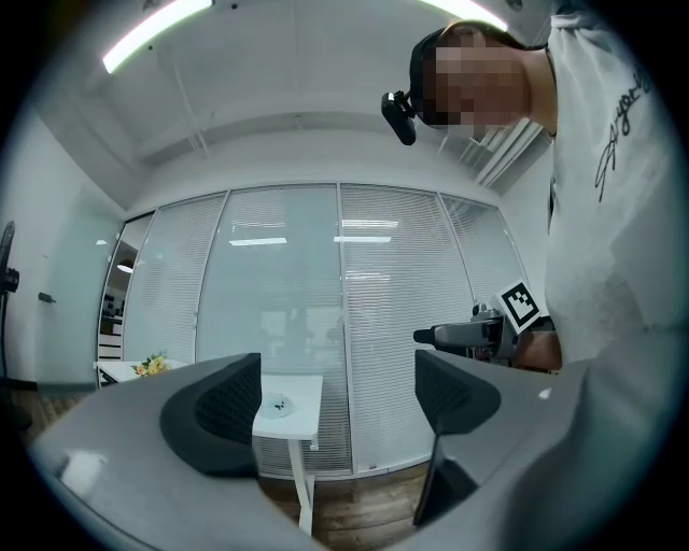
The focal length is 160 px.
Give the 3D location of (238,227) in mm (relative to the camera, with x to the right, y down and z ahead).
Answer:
(-890, -391, 1201)

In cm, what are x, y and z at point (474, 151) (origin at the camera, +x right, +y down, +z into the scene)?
(187.1, -177.1, 161.9)

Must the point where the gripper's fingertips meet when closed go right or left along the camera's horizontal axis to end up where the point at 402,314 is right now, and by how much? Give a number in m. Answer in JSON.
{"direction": "right", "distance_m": 0.393}

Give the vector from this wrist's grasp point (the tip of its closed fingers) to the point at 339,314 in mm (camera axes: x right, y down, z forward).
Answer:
(-38, 214, 930)

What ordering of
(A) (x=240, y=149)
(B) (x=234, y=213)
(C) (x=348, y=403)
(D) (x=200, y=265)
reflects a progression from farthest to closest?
1. (A) (x=240, y=149)
2. (B) (x=234, y=213)
3. (D) (x=200, y=265)
4. (C) (x=348, y=403)

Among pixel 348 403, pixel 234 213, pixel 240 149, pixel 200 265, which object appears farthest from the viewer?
pixel 240 149

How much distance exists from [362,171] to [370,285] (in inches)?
47.57

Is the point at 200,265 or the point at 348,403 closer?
the point at 348,403

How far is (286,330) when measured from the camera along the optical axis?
0.98m

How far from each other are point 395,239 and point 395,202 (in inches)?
16.42

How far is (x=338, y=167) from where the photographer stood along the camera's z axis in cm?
150.7

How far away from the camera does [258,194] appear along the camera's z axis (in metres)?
1.34

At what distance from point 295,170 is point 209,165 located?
1219 millimetres

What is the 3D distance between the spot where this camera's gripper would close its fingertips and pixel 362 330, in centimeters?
96.6

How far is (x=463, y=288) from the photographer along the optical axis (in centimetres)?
117.7

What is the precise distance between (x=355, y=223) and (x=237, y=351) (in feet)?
4.23

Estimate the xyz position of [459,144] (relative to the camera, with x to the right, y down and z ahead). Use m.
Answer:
(1.800, -2.029, 1.816)

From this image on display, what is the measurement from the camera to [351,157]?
158.4cm

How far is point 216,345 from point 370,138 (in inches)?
108.26

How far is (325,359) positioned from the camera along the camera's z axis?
93.8cm

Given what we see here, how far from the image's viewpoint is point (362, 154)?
1.62 meters

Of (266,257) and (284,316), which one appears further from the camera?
(266,257)

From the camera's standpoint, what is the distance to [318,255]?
1.17 metres

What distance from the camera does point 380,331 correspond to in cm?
102.2

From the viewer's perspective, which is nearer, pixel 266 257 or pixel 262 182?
pixel 266 257

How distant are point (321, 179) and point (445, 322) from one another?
64.72 inches

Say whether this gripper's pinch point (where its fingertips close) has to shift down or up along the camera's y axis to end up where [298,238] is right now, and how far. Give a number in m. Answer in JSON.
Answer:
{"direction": "up", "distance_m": 0.326}
